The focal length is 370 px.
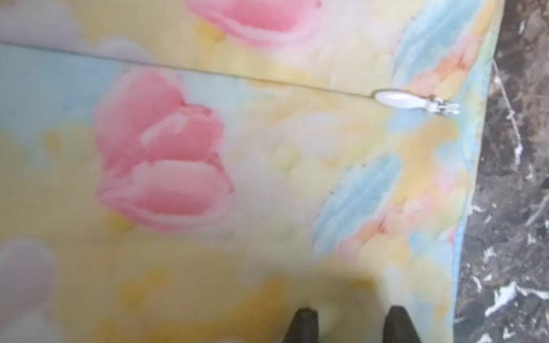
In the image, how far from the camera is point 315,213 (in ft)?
0.304

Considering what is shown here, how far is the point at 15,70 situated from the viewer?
8.5 centimetres

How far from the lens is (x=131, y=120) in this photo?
0.087m

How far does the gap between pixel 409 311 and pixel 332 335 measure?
0.075 feet

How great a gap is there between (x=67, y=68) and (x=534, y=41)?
0.124 metres

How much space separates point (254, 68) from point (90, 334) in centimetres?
6.5

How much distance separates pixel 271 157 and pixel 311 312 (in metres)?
0.037

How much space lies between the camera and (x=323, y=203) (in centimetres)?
9.2

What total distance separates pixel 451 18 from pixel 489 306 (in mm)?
85

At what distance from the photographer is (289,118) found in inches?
3.48

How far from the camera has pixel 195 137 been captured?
0.288 ft

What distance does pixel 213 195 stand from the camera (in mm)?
91

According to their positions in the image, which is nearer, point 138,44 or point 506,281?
point 138,44

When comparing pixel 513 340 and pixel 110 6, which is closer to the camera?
pixel 110 6

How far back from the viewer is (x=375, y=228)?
0.095 meters

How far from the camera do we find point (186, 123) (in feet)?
0.286

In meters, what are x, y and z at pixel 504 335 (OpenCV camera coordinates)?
(0.074, 0.050, 0.112)

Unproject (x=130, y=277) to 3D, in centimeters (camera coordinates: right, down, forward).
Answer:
(-3.1, 2.1, 9.4)

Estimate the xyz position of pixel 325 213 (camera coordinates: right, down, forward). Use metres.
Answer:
(0.013, 0.010, 0.093)

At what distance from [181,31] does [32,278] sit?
0.058m
